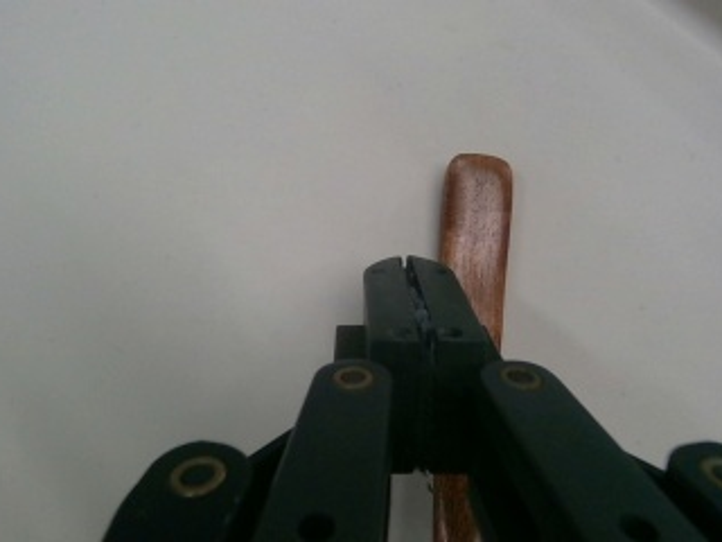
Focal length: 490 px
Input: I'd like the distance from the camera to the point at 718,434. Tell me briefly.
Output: Along the camera's viewing axis, the point at 718,434 is 10.4 cm out.
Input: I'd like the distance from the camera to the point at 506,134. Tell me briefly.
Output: Along the camera's viewing axis, the point at 506,134 is 12.8 cm out.
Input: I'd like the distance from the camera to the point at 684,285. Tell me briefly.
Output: Along the camera's viewing axis, the point at 684,285 is 11.3 cm out.
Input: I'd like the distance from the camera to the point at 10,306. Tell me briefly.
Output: Along the camera's viewing axis, the point at 10,306 is 12.4 cm out.
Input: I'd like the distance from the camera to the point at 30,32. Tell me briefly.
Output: Along the camera's viewing axis, the point at 30,32 is 14.9 cm out.
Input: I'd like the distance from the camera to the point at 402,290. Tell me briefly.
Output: Along the camera's viewing axis, the point at 402,290 is 8.9 cm out.
